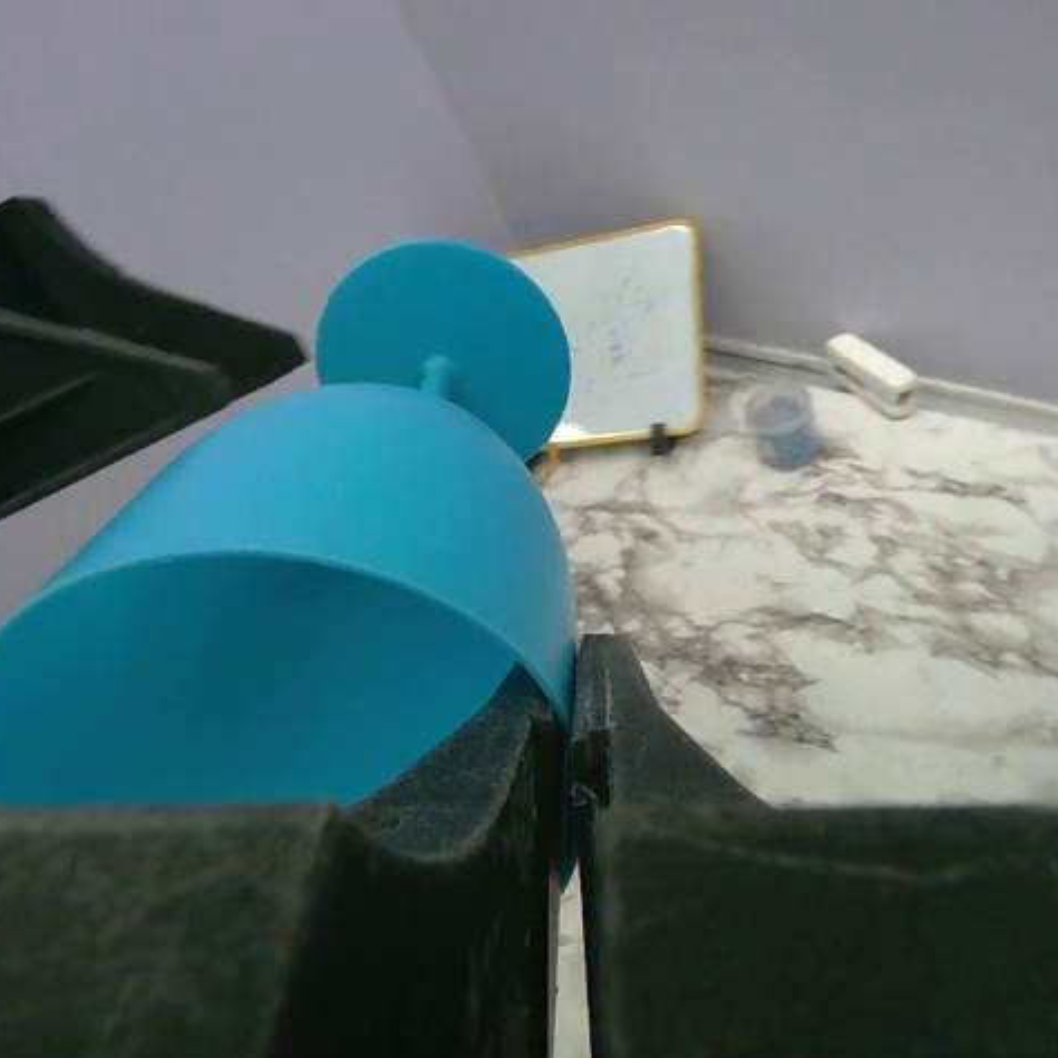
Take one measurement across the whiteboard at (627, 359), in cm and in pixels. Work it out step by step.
Real size ≈ 21.1 cm
Edges: (602, 234), (643, 436)
Apparent size = √((643 − 602)² + (436 − 234)²) = 206 px
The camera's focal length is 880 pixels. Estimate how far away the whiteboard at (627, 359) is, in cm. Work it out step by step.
Depth = focal length × real size / apparent size = 880 × 21.1 / 206 = 90.1 cm
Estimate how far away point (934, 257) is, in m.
0.704
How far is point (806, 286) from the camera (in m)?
0.814
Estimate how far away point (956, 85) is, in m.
0.592
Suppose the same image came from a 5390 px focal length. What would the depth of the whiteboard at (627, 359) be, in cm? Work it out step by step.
Depth = focal length × real size / apparent size = 5390 × 21.1 / 206 = 552.1 cm
